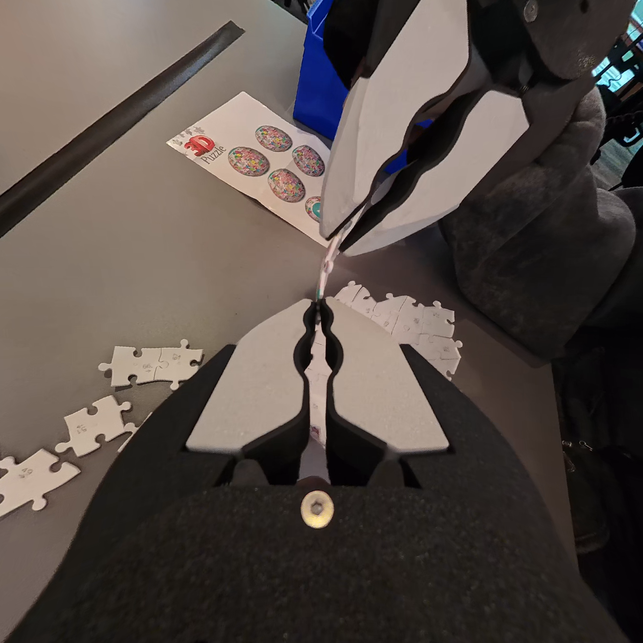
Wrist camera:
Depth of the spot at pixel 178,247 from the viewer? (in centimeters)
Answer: About 24.1 centimetres.
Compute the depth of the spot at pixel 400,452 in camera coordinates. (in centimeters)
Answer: About 6.2 centimetres.
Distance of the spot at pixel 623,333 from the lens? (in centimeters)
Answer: It's 34.8 centimetres away.
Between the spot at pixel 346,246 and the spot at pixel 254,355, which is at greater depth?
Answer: the spot at pixel 346,246
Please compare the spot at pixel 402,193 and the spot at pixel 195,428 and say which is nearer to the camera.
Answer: The spot at pixel 195,428 is closest.
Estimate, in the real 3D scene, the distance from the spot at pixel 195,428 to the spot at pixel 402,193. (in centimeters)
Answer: The distance is about 11.2 centimetres.
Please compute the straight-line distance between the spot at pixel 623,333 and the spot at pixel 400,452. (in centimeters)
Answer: About 46.9 centimetres apart.
